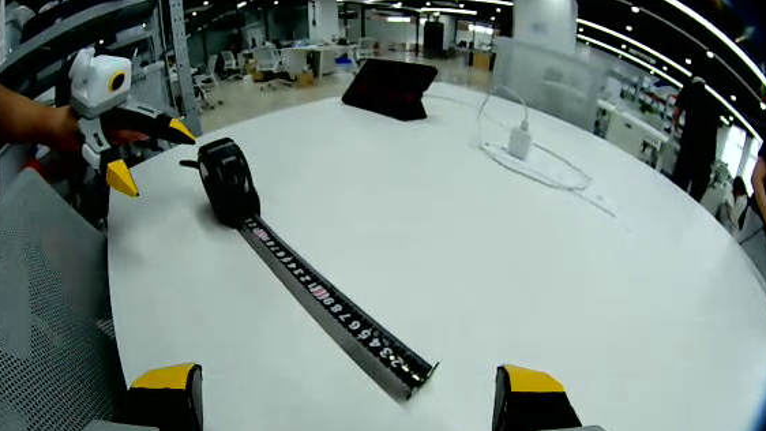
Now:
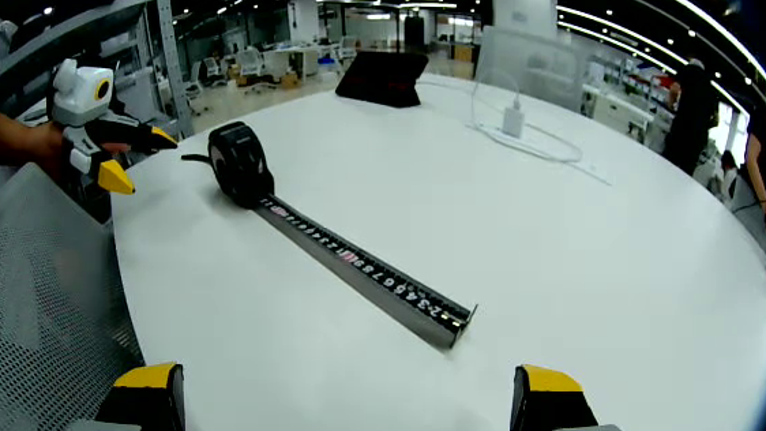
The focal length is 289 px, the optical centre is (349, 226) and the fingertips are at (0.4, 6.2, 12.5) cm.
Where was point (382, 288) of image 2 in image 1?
[346, 331]
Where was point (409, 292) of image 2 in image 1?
[373, 338]
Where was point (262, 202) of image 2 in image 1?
[246, 222]
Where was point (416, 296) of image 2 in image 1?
[380, 343]
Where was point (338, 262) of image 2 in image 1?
[309, 297]
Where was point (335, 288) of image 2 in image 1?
[303, 323]
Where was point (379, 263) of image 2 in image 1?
[348, 303]
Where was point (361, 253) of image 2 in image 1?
[333, 289]
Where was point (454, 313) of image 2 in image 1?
[415, 366]
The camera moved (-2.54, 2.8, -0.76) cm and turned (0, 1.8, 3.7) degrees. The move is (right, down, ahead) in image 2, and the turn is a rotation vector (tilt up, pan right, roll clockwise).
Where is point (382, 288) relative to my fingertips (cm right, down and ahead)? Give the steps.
In image 1: (346, 331)
Lens distortion: too large to triangulate
Depth by eye ~ 19.2 cm
Right of the camera = (x - centre x) * depth / focal length = (382 - 349) * 19.2 / 289 = 2.2 cm
Down from the camera = (y - centre y) * depth / focal length = (288 - 226) * 19.2 / 289 = 4.1 cm
Offset = (right, down, depth) - fingertips = (2.2, 4.1, 19.2) - (0.4, 6.2, 12.5) = (1.8, -2.1, 6.7) cm
Is that point where the fingertips would close? no
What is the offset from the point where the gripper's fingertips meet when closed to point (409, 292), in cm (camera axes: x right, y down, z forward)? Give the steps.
In image 1: (373, 338)
Lens distortion: too large to triangulate
Depth by eye ~ 18.8 cm
Right of the camera ~ 4.0 cm
Down from the camera ~ 4.5 cm
Offset = (right, down, depth) - fingertips = (4.0, 4.5, 18.8) - (0.4, 6.2, 12.5) = (3.6, -1.7, 6.3) cm
Is that point where the fingertips would close? no
